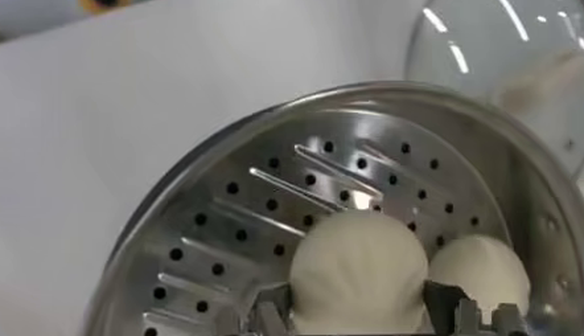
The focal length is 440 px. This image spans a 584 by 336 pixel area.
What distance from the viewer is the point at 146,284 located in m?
0.24

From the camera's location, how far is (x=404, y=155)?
28.1 centimetres

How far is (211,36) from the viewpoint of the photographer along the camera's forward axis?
39.9 cm

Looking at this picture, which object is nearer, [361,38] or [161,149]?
[161,149]

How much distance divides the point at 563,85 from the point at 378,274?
0.34 m

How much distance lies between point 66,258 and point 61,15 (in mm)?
623

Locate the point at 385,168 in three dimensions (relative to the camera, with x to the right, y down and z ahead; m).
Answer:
(0.061, 0.000, 0.278)

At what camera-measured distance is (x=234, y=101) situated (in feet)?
1.33

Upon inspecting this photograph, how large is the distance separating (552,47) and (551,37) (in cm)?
1.1

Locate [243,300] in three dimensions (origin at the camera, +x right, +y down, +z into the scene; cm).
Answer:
(-2.8, 7.8, 25.7)

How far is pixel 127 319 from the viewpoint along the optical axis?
23.2cm

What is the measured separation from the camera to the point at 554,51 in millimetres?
502

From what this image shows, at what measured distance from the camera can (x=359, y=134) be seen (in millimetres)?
271

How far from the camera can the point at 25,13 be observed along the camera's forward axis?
833 millimetres

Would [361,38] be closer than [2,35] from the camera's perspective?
Yes

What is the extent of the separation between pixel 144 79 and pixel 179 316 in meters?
0.22

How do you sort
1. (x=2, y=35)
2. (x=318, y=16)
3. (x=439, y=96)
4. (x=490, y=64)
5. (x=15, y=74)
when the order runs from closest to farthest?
(x=439, y=96) < (x=15, y=74) < (x=318, y=16) < (x=490, y=64) < (x=2, y=35)
